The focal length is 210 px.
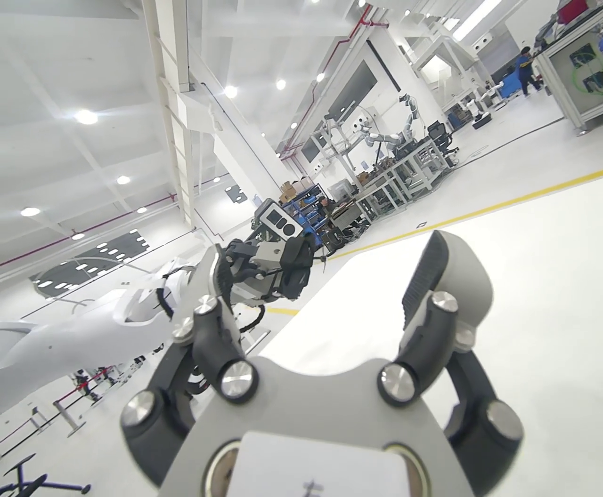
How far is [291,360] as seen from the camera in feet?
1.594

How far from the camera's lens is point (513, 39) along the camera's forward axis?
15.738ft

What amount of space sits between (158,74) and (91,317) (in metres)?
4.596

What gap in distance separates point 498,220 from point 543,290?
0.236 metres

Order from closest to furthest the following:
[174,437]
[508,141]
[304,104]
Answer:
[174,437] < [508,141] < [304,104]

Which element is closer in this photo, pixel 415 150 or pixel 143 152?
pixel 415 150

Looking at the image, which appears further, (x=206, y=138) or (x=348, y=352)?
(x=206, y=138)

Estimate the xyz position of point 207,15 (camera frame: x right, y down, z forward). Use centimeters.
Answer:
(-166.6, -324.8, 313.3)

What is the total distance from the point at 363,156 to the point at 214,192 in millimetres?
4840

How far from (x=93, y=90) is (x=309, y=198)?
409.2 cm

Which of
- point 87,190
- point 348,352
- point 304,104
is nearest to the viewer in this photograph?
point 348,352

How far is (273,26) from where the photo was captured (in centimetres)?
372.1

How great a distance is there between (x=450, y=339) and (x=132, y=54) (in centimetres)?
546.7

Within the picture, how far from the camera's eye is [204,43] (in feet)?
11.860

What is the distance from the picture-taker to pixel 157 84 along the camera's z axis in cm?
361.6

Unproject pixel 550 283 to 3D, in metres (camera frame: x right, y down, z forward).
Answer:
(0.282, 0.062, 0.255)

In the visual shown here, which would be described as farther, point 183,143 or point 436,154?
point 183,143

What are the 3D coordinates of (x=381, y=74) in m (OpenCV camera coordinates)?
(1.650, -4.225, 5.596)

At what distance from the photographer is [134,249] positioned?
20.174 ft

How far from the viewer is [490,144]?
3.727 meters

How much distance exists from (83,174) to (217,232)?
317.9 cm

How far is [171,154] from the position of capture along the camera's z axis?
5452mm

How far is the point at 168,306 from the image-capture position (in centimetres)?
33.3
